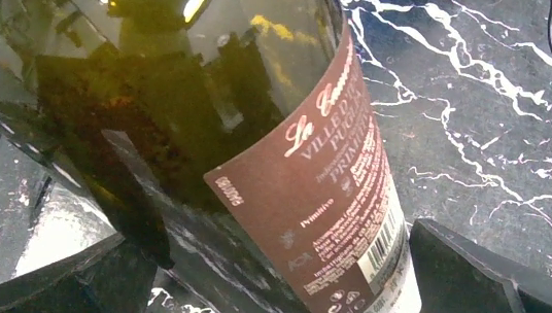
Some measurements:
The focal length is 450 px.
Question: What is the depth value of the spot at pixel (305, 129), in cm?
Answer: 8.2cm.

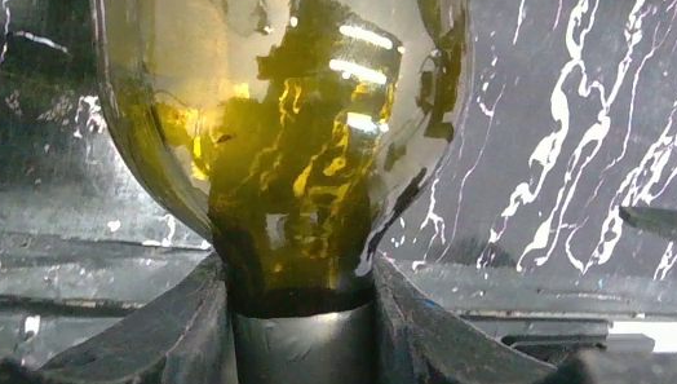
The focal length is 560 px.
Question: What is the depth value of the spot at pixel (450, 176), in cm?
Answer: 31.1cm.

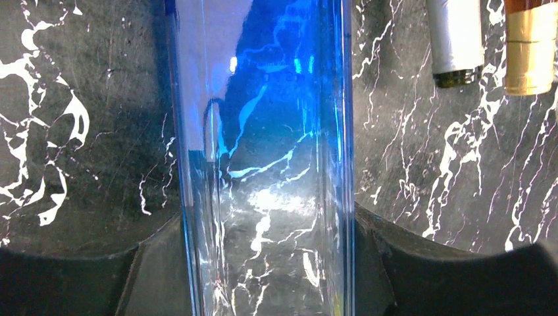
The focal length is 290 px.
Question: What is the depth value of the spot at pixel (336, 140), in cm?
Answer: 9.5cm.

